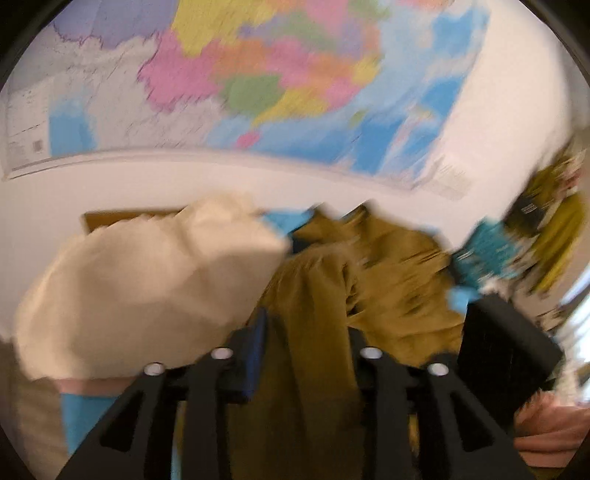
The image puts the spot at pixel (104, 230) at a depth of 23.7 cm.
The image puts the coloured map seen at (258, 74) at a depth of 23.8 cm.
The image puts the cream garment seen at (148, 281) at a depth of 21.2 cm.
